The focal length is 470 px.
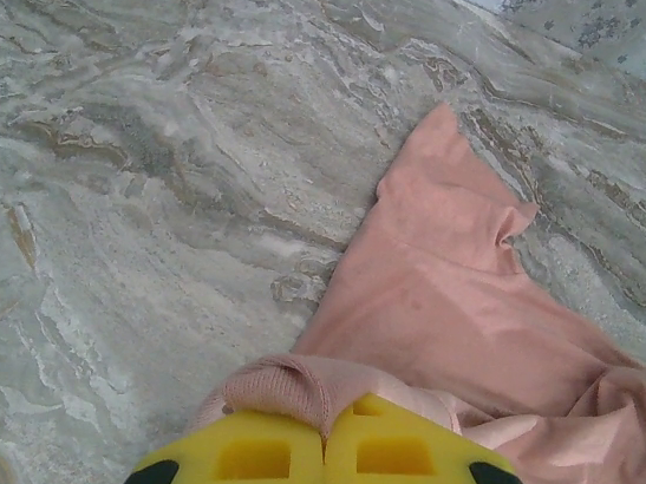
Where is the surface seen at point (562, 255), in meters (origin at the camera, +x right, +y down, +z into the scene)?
(0.243, 0.014, 0.471)

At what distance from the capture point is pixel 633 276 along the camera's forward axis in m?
0.492

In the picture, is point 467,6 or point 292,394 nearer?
point 292,394

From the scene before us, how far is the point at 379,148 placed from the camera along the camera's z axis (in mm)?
448

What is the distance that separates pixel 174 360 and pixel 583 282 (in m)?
0.397

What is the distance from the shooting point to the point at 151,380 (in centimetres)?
31.4

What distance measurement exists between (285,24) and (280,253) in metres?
0.247

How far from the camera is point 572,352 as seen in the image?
0.428 m

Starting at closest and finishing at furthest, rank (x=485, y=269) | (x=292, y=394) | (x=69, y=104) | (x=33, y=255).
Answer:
(x=292, y=394) → (x=33, y=255) → (x=69, y=104) → (x=485, y=269)

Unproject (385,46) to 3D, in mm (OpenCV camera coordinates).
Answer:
(68, -212, 501)

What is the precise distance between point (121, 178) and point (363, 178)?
0.680 feet

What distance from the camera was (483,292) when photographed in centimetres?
42.4

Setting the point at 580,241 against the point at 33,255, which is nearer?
the point at 33,255

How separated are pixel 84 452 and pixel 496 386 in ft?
1.034

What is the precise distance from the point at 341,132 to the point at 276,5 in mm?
158

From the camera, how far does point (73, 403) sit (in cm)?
29.5

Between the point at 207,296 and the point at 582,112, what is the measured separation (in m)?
0.503

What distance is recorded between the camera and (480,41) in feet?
1.819

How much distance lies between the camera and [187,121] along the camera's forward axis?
15.48 inches

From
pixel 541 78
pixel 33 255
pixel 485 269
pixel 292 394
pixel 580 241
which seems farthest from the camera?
pixel 541 78

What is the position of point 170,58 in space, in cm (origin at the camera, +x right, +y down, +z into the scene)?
(-13.7, -16.5, 41.1)

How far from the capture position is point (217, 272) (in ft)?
1.165

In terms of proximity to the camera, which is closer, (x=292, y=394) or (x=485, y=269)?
(x=292, y=394)
